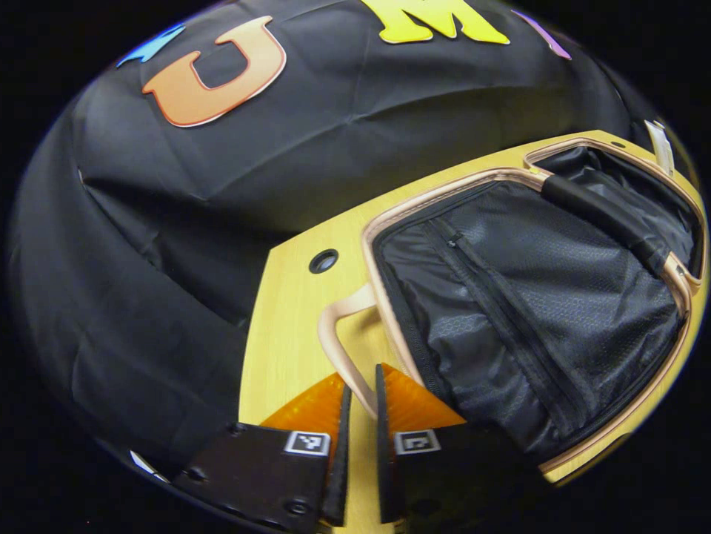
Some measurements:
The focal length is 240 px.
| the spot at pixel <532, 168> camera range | 21 centimetres |
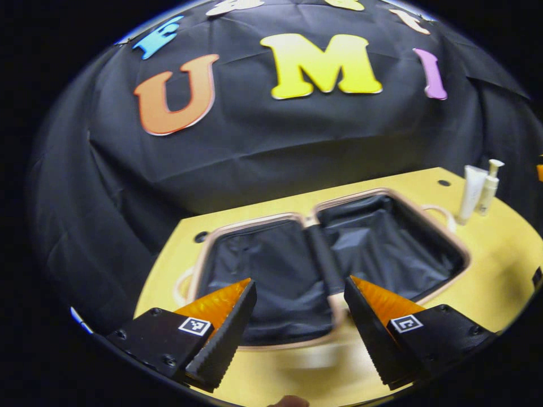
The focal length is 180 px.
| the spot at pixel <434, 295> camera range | 14 centimetres |
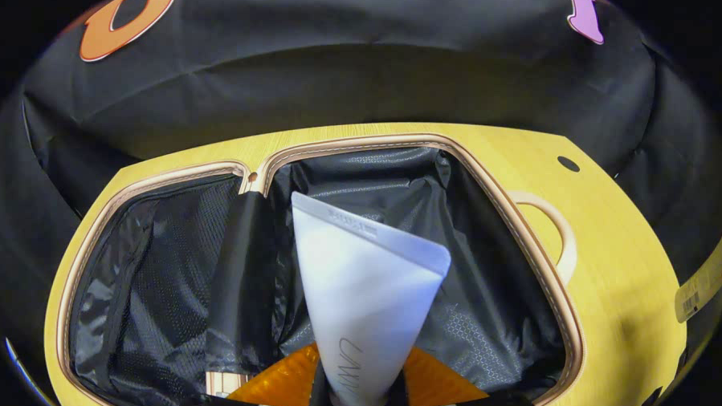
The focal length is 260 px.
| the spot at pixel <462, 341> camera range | 16 centimetres |
